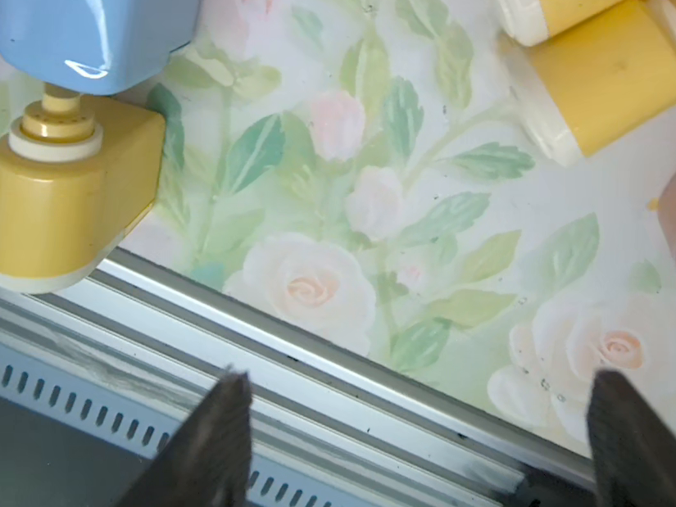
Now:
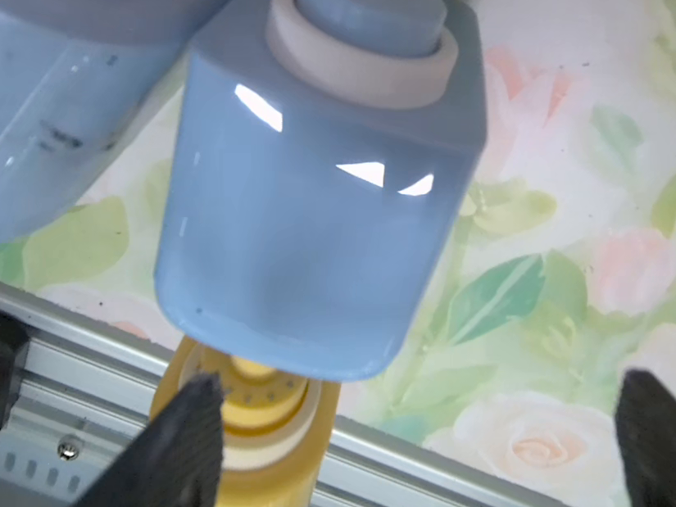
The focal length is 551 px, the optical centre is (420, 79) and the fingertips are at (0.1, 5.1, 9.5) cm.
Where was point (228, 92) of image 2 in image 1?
out of view
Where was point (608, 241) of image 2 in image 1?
[318, 101]
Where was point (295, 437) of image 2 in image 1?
[79, 153]
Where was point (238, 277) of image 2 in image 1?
[31, 12]
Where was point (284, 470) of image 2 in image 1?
[77, 166]
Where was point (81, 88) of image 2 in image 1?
out of view
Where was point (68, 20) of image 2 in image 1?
out of view
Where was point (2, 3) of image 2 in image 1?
out of view
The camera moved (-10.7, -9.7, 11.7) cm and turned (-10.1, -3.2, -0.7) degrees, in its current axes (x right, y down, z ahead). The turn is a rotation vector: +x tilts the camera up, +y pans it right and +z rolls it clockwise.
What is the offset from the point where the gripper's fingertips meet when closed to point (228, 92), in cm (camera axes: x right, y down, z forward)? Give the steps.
Match in image 1: out of view, so can't triangulate
Estimated depth ≈ 9.0 cm
Right of the camera = (x − centre x) × depth ÷ focal length = (228 − 420) × 9.0 ÷ 551 = -3.1 cm
Down from the camera = (y − centre y) × depth ÷ focal length = (92 − 79) × 9.0 ÷ 551 = 0.2 cm
From the fingertips = (right, down, depth) − fingertips = (-3.1, 0.2, 9.0) − (0.1, 5.1, 9.5) = (-3.2, -4.9, -0.5) cm
Between the fingers? no
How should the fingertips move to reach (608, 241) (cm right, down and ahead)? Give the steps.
Match in image 1: (318, 101)
Lens distortion: small
Without the rotation = (318, 101) rotated by (10.1, 3.2, 0.7) degrees = (349, 3)
Shift in x = 349 − 608 = -259 px
Pixels from centre = 349 − 420 = -71 px
Depth = (focal length × move right − pixels from centre × move ahead) ÷ shift = (551 × (-10.7) − (-71) × 11.7) ÷ (-259) = (-5895.7 − (-830.7)) ÷ (-259) = -5065 ÷ (-259) = 19.6 cm
Right of the camera ≈ 6.7 cm
Down from the camera ≈ 5.4 cm
From the fingertips = (right, down, depth) − fingertips = (6.7, 5.4, 19.6) − (0.1, 5.1, 9.5) = (6.6, 0.3, 10.1) cm
Between the fingers? no
